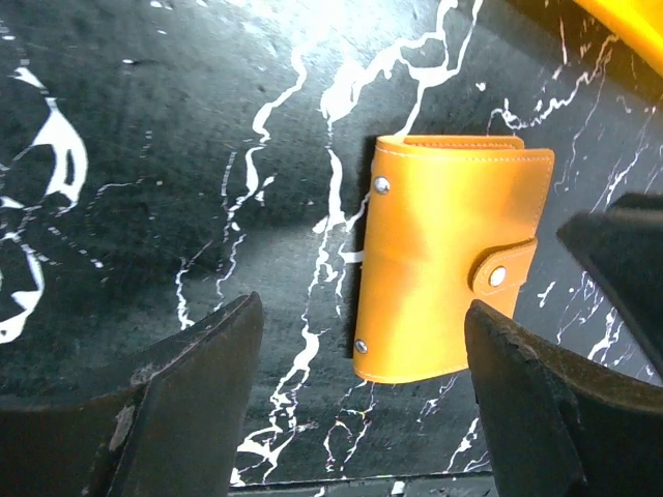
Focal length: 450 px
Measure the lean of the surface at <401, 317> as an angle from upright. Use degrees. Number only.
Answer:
66
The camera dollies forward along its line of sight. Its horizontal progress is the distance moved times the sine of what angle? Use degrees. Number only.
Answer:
32
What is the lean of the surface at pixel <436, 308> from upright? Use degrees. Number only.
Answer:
87
